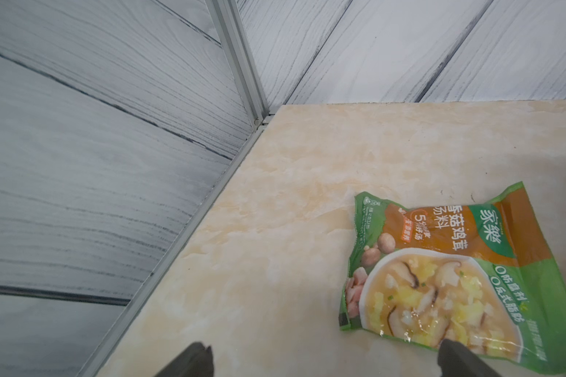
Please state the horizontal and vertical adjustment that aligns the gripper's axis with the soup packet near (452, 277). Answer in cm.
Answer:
You'd move 9.6 cm right and 3.1 cm down.
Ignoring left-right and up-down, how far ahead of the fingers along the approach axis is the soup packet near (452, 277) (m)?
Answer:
That'd be 0.074 m.
